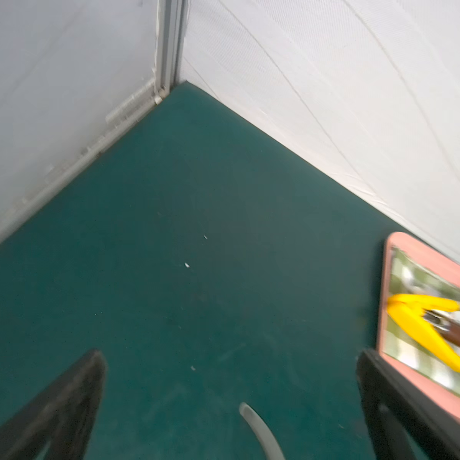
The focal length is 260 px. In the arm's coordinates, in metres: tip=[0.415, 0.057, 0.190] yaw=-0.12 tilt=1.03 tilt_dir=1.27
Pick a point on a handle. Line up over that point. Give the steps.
Handle: pixel (457, 334)
Where the gripper would land: (176, 380)
Gap right in the image ≈ 0.330 m
Gap up in the image ≈ 0.046 m
Image right, in the arm's axes = (cos(yaw), sin(yaw)) = (cos(-0.12), sin(-0.12)) = (0.993, -0.120)
Image up, in the arm's axes = (-sin(yaw), cos(yaw)) = (0.120, 0.993)
Move = gap right * image right + gap up * image up = 0.330 * (0.993, -0.120) + 0.046 * (0.120, 0.993) = (0.333, 0.006) m
New position = tip + move = (0.415, 0.057) + (0.333, 0.006) = (0.748, 0.063) m
Length of the move = sqrt(0.333^2 + 0.006^2) = 0.333 m
Lined up already (within 0.02 m)? 0.333 >= 0.02, so no
